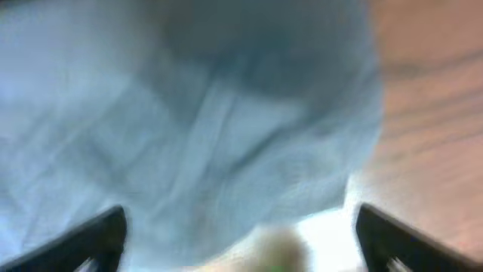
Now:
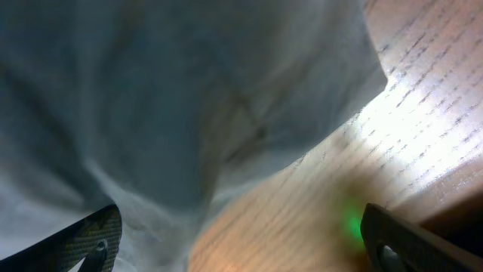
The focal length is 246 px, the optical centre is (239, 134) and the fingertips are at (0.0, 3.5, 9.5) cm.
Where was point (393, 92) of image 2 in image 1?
[344, 212]
